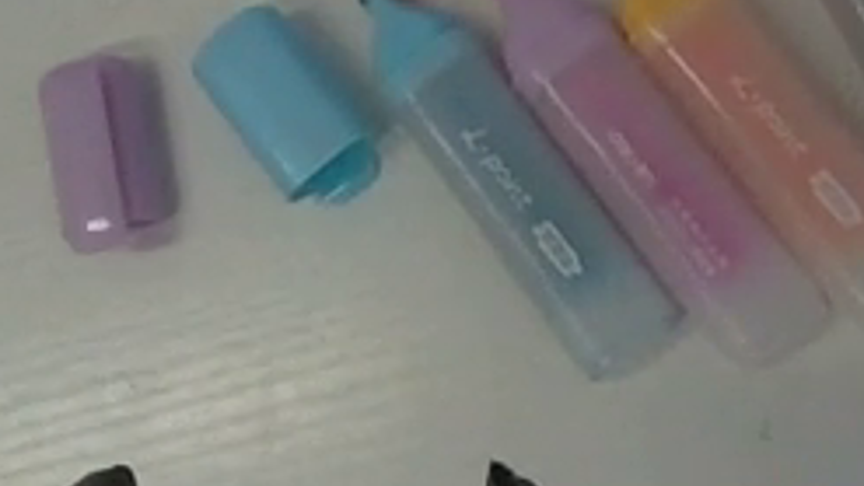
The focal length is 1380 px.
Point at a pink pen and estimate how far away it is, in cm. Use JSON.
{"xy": [711, 246], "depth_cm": 27.9}
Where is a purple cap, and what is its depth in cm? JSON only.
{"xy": [96, 99], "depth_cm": 30.8}
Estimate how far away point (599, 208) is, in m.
0.291
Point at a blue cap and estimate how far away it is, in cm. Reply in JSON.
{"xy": [267, 78], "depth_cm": 29.8}
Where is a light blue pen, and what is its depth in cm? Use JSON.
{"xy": [554, 236], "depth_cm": 28.8}
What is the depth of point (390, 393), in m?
0.308
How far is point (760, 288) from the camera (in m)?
0.280
